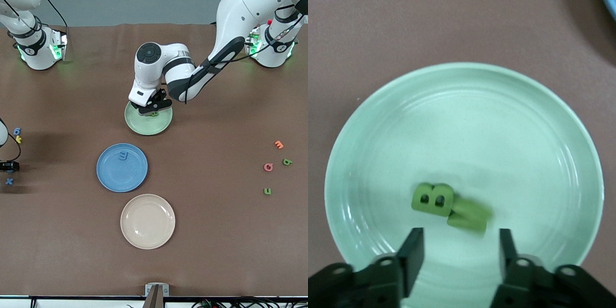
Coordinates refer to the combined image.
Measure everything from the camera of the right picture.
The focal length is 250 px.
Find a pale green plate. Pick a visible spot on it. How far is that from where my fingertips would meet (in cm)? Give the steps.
Where the fingertips would meet: at (460, 250), depth ≈ 16.4 cm
Pale green plate: at (493, 128), depth ≈ 18.5 cm
Forward = object depth − fingertip depth = 18.5 − 16.4 = 2.1 cm
Right of the fingertips ≈ 2.3 cm
Down from the fingertips ≈ -8.3 cm
Distance = √(forward² + right² + down²) = √(2.1² + 2.3² + (-8.3)²) = 8.9 cm
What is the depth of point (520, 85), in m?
0.16
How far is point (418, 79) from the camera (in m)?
0.16
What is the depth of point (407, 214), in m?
0.20
